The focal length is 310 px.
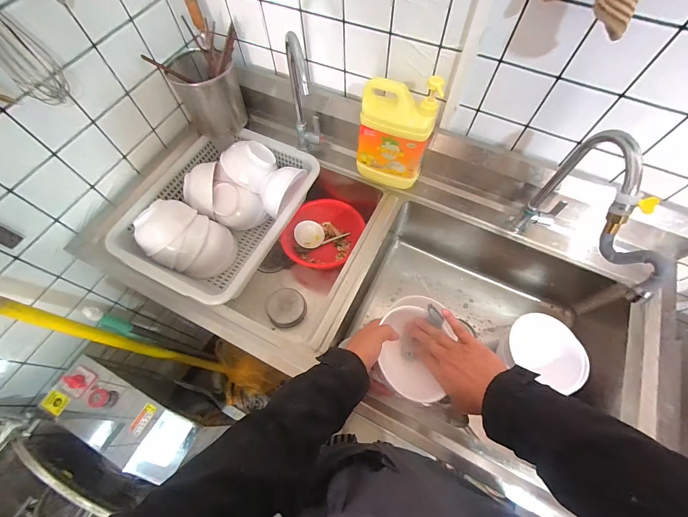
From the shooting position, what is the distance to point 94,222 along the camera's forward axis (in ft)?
2.44

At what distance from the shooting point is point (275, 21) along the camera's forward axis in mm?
690

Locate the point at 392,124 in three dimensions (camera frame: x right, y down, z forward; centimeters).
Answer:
(9.4, -26.0, 59.6)

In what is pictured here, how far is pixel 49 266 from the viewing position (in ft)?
2.27

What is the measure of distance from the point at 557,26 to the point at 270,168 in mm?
618

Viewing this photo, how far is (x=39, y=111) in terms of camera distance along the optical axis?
0.55 m

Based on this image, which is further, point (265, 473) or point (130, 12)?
point (130, 12)

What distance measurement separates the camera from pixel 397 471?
0.38 meters

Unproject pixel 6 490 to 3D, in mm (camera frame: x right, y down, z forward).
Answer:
(-821, 563, 745)

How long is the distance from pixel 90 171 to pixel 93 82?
0.610 ft

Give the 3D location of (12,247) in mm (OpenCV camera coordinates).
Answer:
(-670, -22, 620)

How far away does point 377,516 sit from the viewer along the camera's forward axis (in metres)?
0.29

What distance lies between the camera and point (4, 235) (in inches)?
24.23

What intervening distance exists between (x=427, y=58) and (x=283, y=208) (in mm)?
432

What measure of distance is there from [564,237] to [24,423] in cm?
129.7

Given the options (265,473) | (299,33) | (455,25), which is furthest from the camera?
(299,33)

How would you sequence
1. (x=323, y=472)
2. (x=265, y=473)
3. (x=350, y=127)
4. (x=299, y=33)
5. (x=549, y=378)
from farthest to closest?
1. (x=350, y=127)
2. (x=299, y=33)
3. (x=549, y=378)
4. (x=323, y=472)
5. (x=265, y=473)

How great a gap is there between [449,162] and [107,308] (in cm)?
98.2

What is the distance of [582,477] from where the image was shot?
0.30m

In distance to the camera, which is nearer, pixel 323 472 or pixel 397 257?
pixel 323 472

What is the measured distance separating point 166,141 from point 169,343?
583 mm

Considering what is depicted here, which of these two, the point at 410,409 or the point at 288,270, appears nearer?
the point at 410,409

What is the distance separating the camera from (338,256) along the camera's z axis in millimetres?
877
